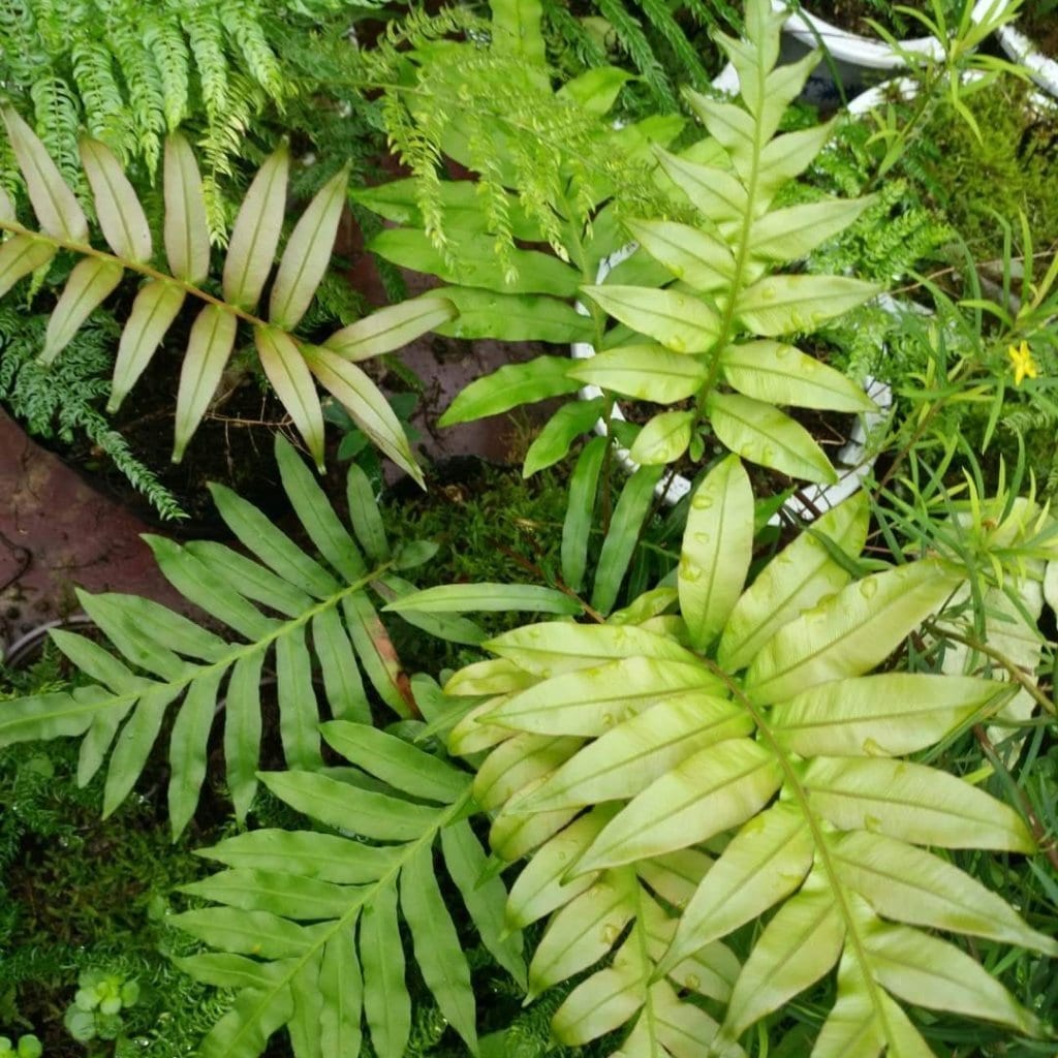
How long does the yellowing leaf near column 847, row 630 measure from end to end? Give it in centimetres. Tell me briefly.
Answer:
close to 7.4 cm
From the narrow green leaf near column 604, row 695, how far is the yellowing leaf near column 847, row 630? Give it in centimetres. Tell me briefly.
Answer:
The distance is about 8.1 cm.
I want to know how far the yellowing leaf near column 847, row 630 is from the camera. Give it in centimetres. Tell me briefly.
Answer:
Estimated at 45.4 cm.
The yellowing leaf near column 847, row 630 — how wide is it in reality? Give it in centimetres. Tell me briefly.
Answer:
Probably around 2.6 cm.
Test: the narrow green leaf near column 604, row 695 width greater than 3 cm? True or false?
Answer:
False
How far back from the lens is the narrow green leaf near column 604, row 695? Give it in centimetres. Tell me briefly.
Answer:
45.1 cm from the camera.
